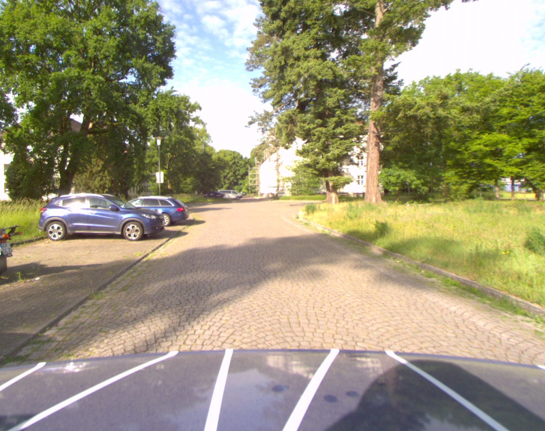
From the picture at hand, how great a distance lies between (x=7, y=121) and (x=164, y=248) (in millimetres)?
16810

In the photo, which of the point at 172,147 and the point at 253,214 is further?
the point at 172,147

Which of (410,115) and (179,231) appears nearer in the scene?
(179,231)

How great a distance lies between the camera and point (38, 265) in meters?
7.06

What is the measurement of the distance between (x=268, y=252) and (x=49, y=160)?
25067 mm

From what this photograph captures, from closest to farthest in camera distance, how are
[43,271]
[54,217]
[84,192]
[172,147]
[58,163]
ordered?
[43,271], [54,217], [58,163], [84,192], [172,147]

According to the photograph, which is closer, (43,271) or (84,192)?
(43,271)

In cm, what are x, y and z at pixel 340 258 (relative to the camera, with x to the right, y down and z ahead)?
(162, 105, 827)

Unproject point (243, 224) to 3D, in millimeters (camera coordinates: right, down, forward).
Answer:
(-1611, 443, 16163)

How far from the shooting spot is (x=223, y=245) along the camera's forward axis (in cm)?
977

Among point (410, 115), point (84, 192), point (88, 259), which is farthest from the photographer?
point (84, 192)

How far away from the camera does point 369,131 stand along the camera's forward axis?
74.0 feet

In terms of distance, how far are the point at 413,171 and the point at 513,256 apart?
1617cm

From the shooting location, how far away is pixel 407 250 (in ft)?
27.5

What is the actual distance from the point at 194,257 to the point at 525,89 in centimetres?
3051

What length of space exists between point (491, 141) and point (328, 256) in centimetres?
2509

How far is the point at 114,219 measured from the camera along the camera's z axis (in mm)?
9839

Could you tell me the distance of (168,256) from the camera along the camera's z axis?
27.7ft

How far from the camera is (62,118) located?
98.1 feet

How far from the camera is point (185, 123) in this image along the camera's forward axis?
64.7 metres

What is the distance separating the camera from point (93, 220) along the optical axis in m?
9.68

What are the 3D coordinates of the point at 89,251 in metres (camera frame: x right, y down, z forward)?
(-5.53, 1.09, 8.82)

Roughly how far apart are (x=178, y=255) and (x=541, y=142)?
29.7 metres
